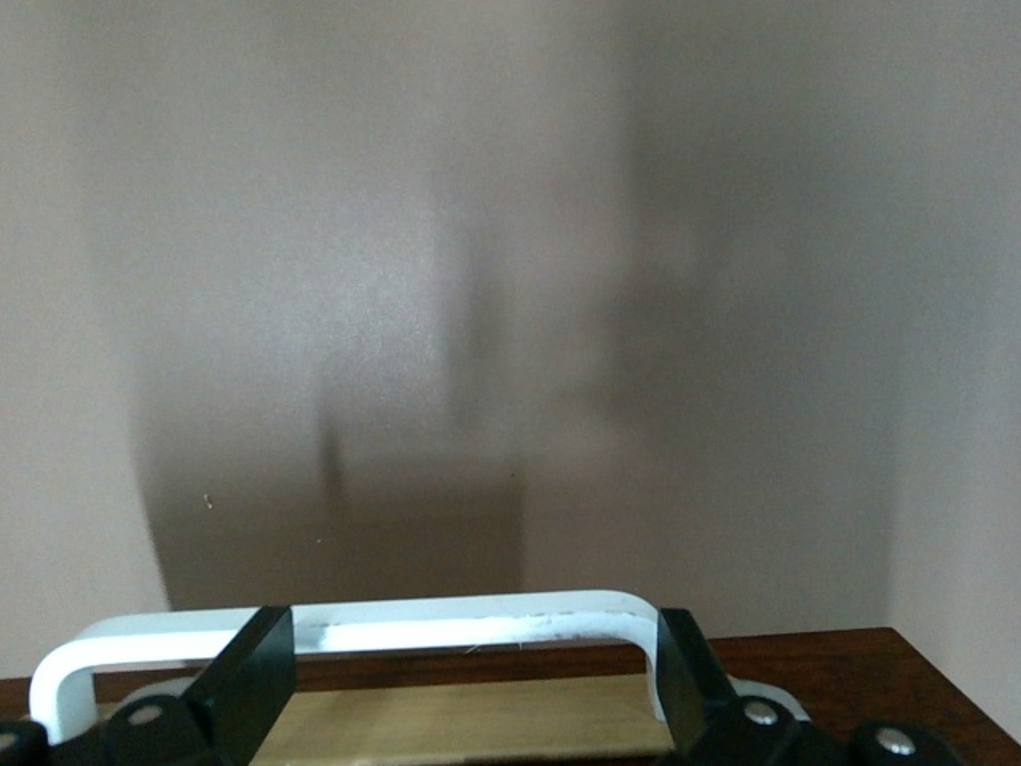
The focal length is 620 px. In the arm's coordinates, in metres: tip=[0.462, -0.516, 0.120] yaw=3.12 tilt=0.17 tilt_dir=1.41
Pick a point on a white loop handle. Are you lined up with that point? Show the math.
White loop handle: pixel (568, 615)
Going straight down, the gripper lands at: (476, 623)
Gap right in the image ~ 0.024 m
Gap up in the image ~ 0.007 m
Image right, in the arm's axes = (cos(yaw), sin(yaw)) = (cos(3.12), sin(3.12)) = (-1.000, 0.022)
Image up, in the arm's axes = (-sin(yaw), cos(yaw)) = (-0.022, -1.000)
Move = gap right * image right + gap up * image up = 0.024 * (-1.000, 0.022) + 0.007 * (-0.022, -1.000) = (-0.024, -0.006) m
Target = tip + move = (0.462, -0.516) + (-0.024, -0.006) = (0.438, -0.522) m
Distance to move = sqrt((-0.024)**2 + (-0.006)**2) = 0.025 m
Lined up (within 0.02 m)? 0.025 >= 0.02, so no
